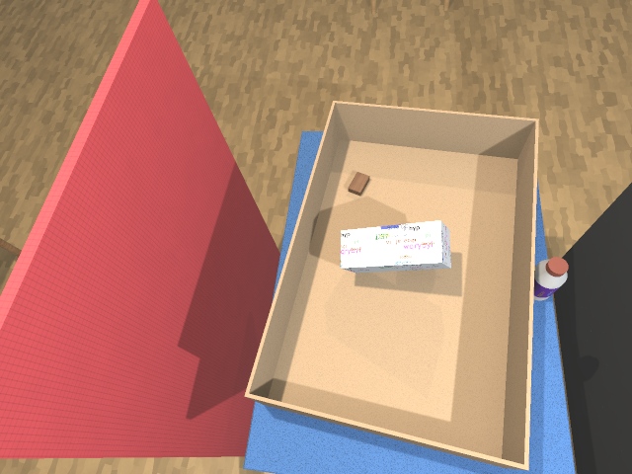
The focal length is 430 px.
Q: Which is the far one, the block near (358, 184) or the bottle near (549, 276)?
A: block
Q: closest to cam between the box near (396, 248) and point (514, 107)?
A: box near (396, 248)
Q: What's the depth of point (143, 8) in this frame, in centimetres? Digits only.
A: 73.6
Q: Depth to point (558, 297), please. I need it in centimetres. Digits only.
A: 147.5
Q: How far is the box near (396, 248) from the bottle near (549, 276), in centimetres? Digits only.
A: 25.3
